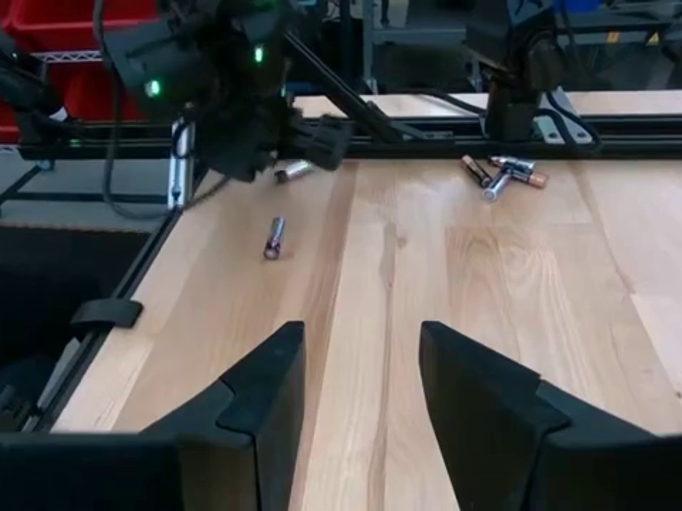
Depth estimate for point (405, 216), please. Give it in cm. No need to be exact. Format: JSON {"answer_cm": 47}
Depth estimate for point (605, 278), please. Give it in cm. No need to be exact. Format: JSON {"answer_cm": 39}
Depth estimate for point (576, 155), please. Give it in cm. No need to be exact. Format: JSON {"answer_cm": 53}
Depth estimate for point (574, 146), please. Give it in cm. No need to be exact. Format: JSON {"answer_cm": 52}
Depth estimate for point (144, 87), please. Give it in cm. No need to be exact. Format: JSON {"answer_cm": 33}
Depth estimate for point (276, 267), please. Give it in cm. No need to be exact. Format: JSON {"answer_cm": 42}
